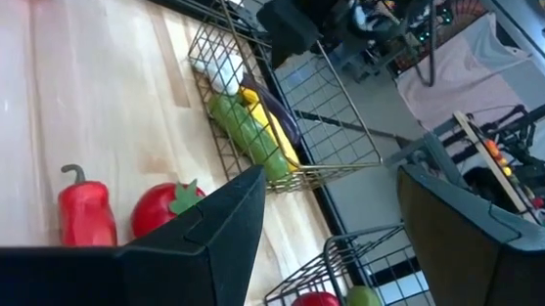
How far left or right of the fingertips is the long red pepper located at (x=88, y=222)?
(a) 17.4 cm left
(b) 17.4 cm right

(a) 17.4 cm left

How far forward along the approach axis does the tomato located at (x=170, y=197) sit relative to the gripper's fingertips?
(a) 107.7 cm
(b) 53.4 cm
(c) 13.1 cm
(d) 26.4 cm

(c) 13.1 cm

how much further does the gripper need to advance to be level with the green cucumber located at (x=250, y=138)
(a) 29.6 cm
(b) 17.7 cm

(a) 29.6 cm

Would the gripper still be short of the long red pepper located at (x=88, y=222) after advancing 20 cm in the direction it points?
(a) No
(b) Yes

(a) No

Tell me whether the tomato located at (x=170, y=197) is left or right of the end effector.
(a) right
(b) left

(b) left

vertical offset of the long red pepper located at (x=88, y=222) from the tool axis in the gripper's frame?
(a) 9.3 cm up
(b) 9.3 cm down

(b) 9.3 cm down

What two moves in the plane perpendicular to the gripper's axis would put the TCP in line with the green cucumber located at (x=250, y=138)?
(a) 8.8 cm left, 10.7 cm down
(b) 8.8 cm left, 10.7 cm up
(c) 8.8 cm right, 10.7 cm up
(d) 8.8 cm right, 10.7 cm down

(a) 8.8 cm left, 10.7 cm down

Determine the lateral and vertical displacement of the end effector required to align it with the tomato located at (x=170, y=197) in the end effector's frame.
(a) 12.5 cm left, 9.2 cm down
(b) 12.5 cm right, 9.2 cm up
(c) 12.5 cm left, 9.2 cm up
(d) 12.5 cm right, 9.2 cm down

(a) 12.5 cm left, 9.2 cm down

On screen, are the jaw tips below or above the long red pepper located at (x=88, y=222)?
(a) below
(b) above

(b) above

